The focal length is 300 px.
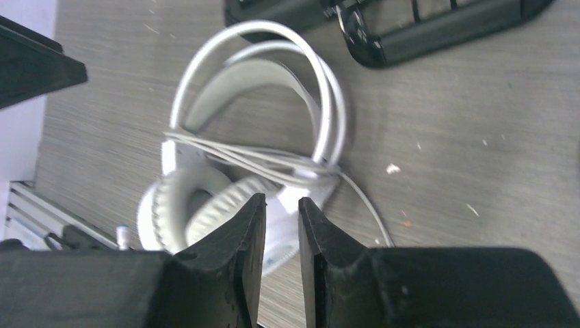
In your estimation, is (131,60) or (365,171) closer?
(365,171)

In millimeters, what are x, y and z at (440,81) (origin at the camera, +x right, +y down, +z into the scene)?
(120, -67, 230)

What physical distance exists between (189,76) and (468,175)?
0.844ft

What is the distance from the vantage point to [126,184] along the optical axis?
407 millimetres

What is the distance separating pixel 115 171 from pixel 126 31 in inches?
7.75

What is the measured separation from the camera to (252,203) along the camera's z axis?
128mm

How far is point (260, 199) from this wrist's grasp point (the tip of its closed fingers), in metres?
0.01

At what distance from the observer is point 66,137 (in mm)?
480

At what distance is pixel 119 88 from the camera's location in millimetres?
415

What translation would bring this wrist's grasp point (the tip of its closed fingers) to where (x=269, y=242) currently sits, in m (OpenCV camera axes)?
(-0.009, 0.035, 0.058)

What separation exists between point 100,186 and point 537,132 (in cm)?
50.8

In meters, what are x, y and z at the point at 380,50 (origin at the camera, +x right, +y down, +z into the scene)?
(0.073, -0.091, 0.229)

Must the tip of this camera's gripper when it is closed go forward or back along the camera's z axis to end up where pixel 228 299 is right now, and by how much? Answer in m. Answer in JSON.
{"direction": "back", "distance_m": 0.092}

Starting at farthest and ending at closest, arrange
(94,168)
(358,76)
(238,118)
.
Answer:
(94,168) > (238,118) > (358,76)

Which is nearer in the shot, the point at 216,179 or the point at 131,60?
the point at 216,179

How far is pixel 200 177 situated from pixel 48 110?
16.72 inches

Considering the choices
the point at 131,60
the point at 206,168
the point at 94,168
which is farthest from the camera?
the point at 94,168

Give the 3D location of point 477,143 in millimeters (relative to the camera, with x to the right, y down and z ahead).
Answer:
(142, -18, 219)

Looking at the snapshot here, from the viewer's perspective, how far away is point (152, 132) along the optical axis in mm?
383

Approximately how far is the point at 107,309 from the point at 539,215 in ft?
0.85

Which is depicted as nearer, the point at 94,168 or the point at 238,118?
the point at 238,118

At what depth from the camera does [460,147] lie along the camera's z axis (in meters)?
0.22

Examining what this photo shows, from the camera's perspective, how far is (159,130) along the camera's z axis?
377mm

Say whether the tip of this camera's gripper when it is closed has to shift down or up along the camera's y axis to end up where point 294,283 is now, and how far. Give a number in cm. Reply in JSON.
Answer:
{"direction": "down", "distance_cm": 9.5}

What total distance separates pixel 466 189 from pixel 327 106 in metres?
0.12

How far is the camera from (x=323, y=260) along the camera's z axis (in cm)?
6.9

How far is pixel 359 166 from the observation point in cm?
25.9
